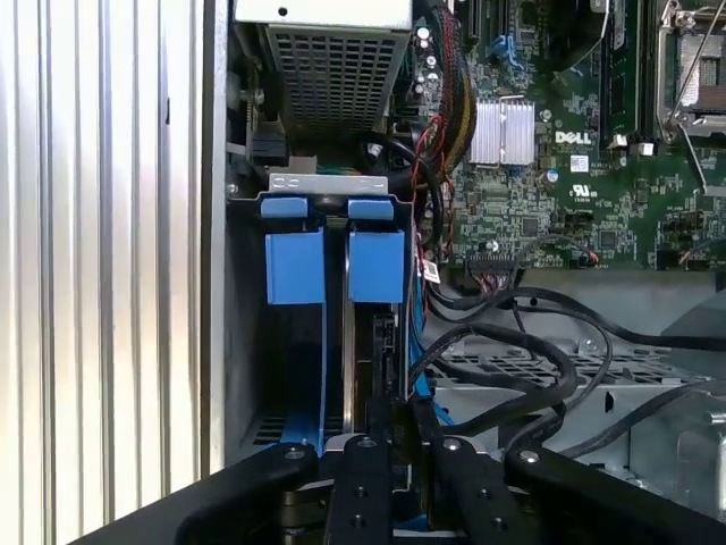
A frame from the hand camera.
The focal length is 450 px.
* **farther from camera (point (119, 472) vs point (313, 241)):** point (119, 472)
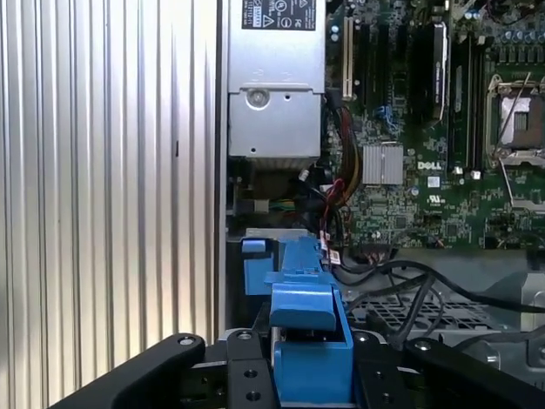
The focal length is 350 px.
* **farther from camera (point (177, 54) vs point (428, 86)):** point (177, 54)
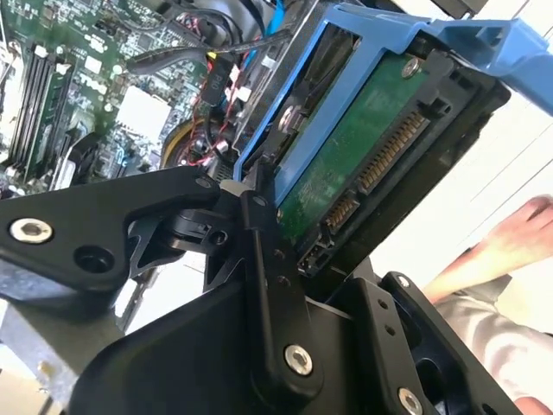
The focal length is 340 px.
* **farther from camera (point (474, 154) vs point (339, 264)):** point (474, 154)
